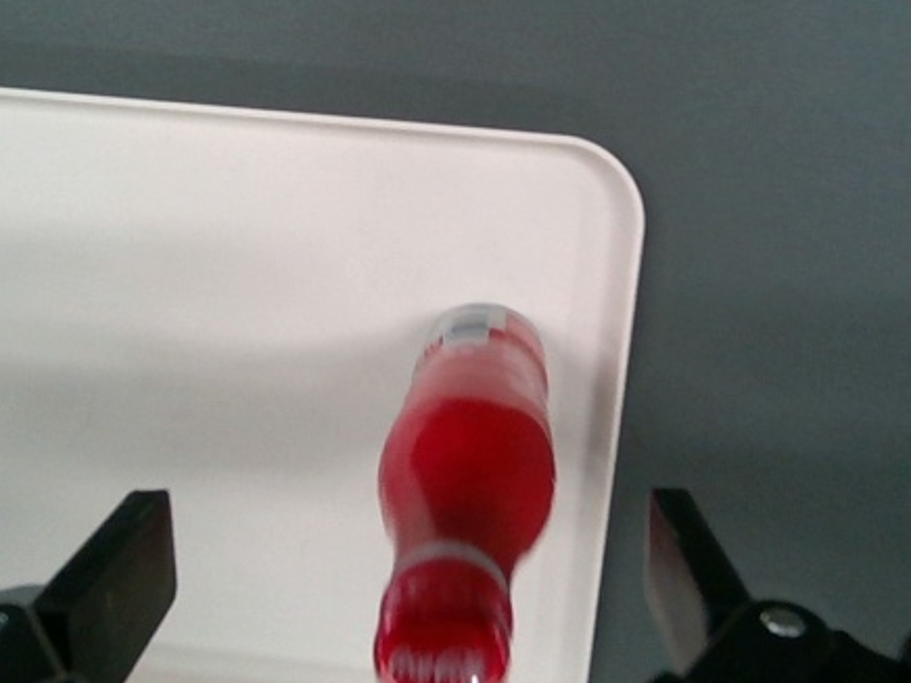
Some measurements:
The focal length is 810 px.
You're looking through the wrist camera. How would you move to aim straight at the coke bottle seen at [464, 529] in cm?
=> right 1.3 centimetres, down 2.5 centimetres
With respect to the gripper, is the tray seen at [90, 356] located on the left or on the right?
=> left
How far should the end effector advance along its axis to be level with the coke bottle seen at [464, 529] in cm?
=> about 3.9 centimetres
